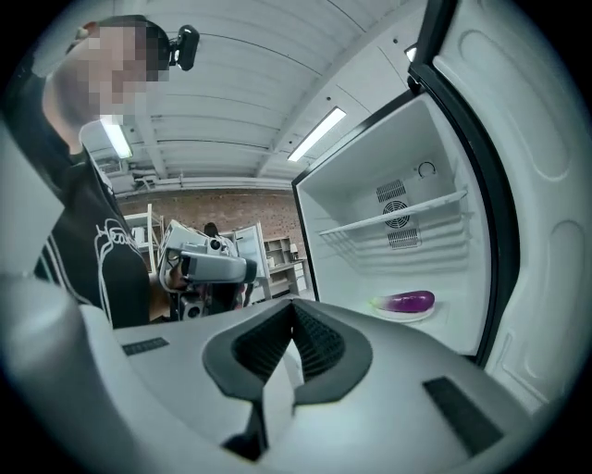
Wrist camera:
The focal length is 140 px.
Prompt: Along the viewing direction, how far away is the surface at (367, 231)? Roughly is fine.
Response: approx. 18 inches

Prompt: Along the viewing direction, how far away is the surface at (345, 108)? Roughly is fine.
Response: approx. 67 inches

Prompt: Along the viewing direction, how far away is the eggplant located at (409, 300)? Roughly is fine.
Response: approx. 10 inches

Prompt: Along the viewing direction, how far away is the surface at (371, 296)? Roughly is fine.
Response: approx. 18 inches

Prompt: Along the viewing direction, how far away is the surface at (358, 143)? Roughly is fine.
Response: approx. 10 inches

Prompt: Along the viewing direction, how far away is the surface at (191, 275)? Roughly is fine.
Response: approx. 5 inches

